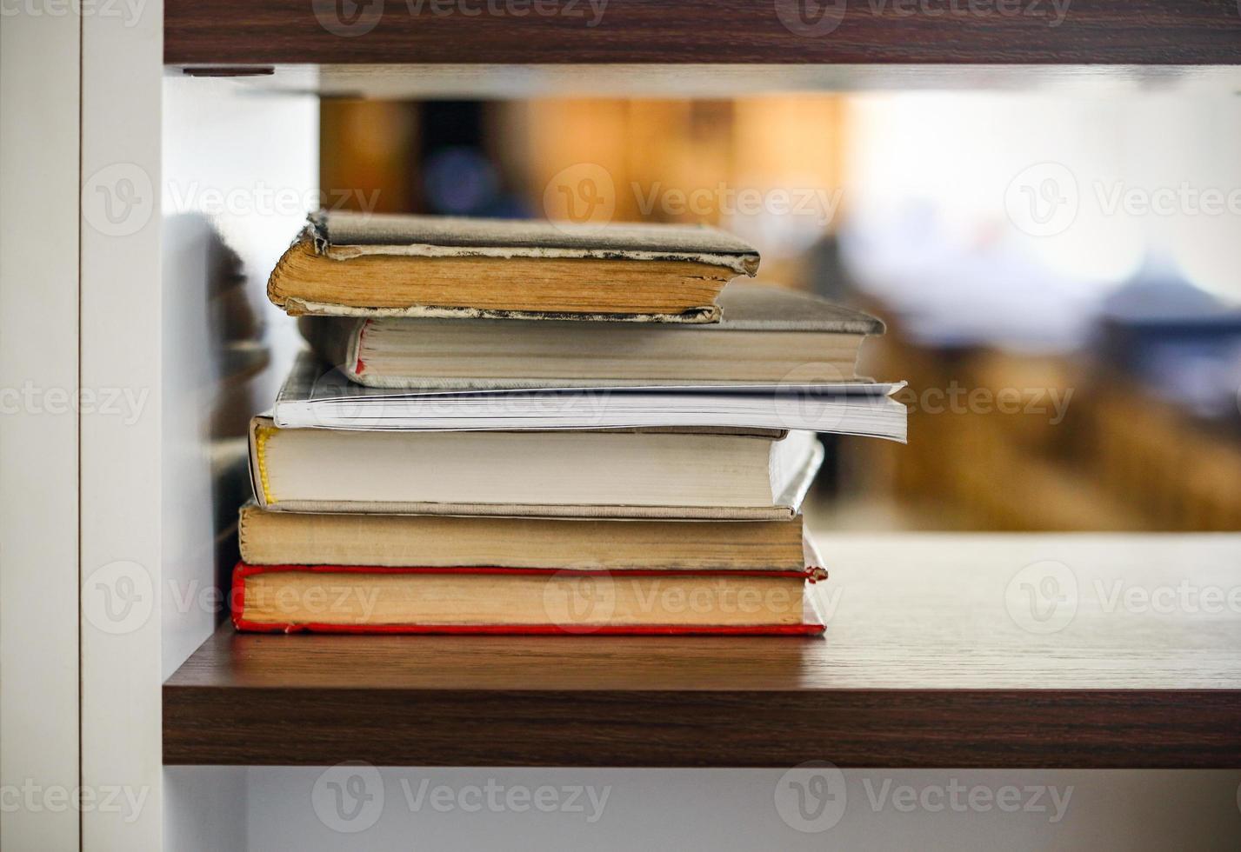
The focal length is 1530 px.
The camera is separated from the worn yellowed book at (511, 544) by 39.9 cm.
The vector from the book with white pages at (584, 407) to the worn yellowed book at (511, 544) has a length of 4.3 cm.
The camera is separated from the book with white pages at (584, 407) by 38.4 cm.
